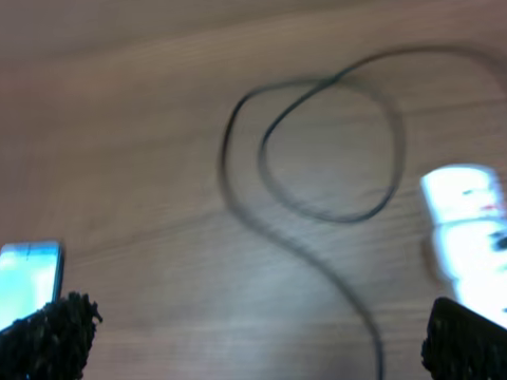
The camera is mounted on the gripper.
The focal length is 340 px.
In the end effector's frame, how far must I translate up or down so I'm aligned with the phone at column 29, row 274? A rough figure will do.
Down: 17 centimetres.
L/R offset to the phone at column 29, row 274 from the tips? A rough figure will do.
Left: 25 centimetres.
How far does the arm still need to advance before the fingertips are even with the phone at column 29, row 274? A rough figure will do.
22 centimetres.
